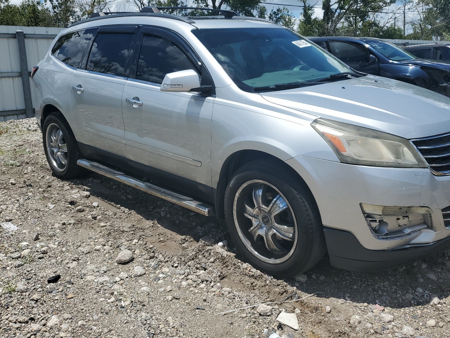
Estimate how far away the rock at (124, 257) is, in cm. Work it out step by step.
Edge pixels: (116, 257), (133, 257)
Real size: about 13.9 cm
Size in the image = 133 - 116 = 17 px
Focal length: about 430 px
Distance = focal length * real size / size in the image = 430 * 13.9 / 17 = 351.6 cm
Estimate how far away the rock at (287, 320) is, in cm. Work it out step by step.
Edge pixels: (276, 317), (299, 328)
Real size: about 15.5 cm
Size in the image = sqrt((299 - 276)^2 + (328 - 317)^2) = 25 px
Distance = focal length * real size / size in the image = 430 * 15.5 / 25 = 266.6 cm
